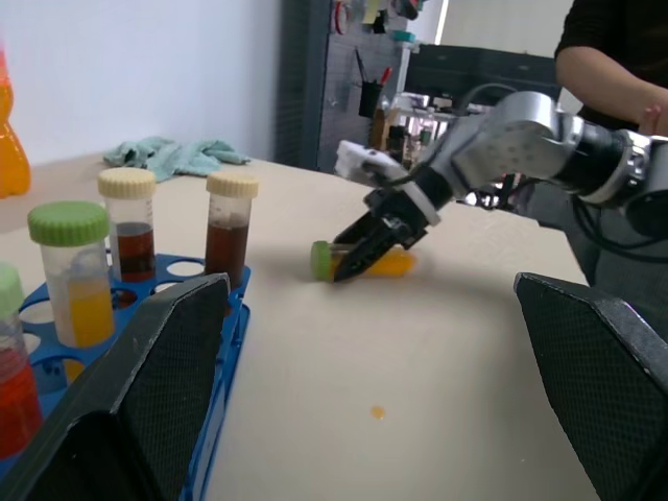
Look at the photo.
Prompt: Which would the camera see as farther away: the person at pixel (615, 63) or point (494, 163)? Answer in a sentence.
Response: Of the person at pixel (615, 63) and point (494, 163), the more remote from the camera is the person at pixel (615, 63).

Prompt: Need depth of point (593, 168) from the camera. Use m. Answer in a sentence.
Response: The camera depth at point (593, 168) is 0.335 metres.

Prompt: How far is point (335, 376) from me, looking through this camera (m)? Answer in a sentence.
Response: From where the picture was taken, point (335, 376) is about 0.280 metres away.

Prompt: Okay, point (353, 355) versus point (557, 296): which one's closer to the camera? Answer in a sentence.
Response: When point (353, 355) and point (557, 296) are compared by distance to the camera, the closer is point (557, 296).

